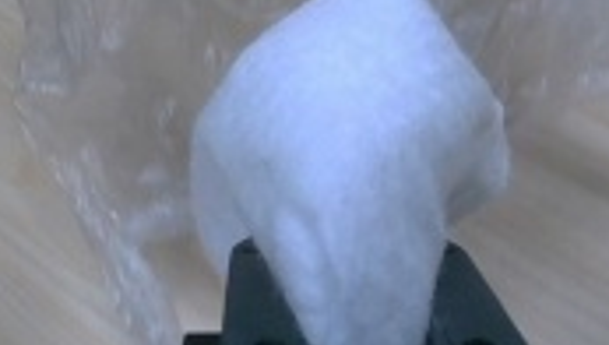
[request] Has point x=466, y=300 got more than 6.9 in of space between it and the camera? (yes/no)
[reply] no
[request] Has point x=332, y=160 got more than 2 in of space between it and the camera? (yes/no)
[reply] yes
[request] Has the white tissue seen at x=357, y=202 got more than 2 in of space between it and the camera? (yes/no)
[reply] yes
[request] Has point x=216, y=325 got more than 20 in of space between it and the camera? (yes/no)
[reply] no
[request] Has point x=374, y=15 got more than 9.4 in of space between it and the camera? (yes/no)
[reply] no
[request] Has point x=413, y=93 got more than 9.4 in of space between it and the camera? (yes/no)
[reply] no
